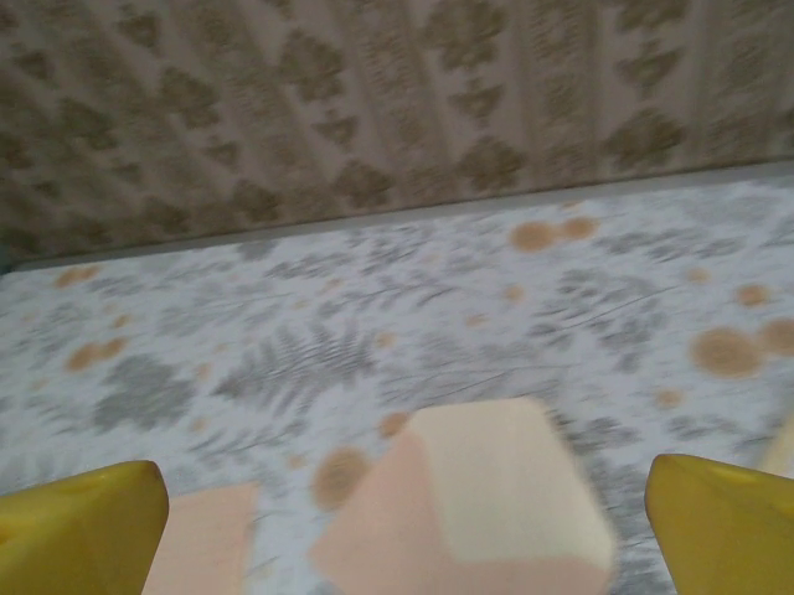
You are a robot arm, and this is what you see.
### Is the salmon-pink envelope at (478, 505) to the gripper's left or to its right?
Right.

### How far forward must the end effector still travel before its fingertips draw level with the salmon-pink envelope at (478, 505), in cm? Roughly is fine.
16 centimeters ahead.

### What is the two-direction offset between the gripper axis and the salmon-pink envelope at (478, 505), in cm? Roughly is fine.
Go 5 centimeters right and 18 centimeters down.

